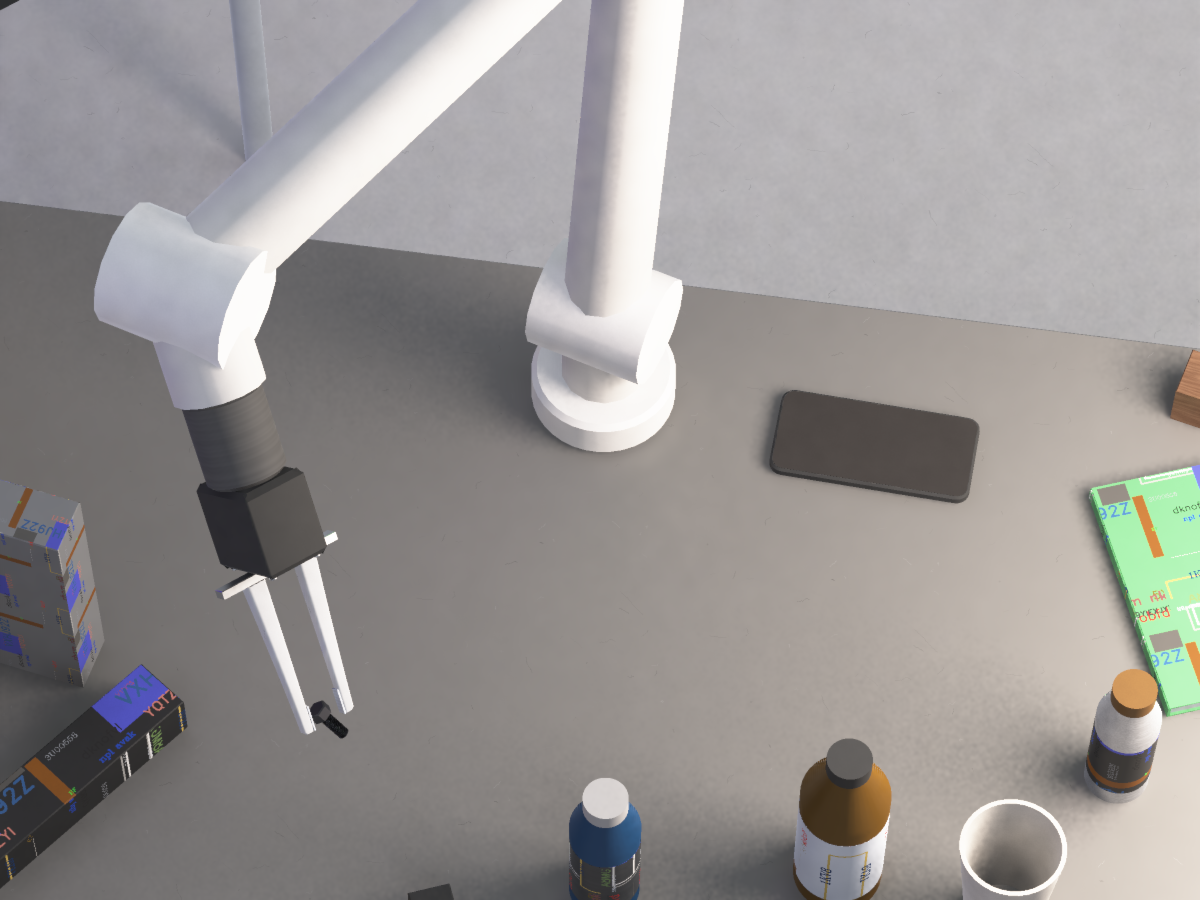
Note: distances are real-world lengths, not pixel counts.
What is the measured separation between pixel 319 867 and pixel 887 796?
15.51 inches

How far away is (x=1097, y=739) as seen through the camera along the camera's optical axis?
3.081 m

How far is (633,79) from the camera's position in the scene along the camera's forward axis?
9.811 feet

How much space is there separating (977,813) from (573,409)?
17.59 inches

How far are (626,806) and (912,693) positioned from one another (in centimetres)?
28.4

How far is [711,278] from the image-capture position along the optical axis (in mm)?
4321

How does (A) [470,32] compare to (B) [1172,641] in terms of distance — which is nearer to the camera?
(A) [470,32]

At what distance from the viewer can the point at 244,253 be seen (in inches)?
109.79

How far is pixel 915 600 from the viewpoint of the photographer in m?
3.216

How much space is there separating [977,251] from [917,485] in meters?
1.112

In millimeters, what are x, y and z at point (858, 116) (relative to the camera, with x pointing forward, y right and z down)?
(4419, 248, -320)

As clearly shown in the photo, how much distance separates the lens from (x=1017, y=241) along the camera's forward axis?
4345 millimetres

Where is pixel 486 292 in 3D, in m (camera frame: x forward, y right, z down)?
(3.348, -0.083, -0.114)

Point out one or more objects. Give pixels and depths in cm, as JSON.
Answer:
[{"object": "phone", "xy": [874, 446], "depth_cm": 327.2}]

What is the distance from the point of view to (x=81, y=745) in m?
3.110

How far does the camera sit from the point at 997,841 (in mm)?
3053

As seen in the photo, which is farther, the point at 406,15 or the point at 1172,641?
the point at 1172,641

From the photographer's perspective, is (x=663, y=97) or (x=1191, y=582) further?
(x=1191, y=582)
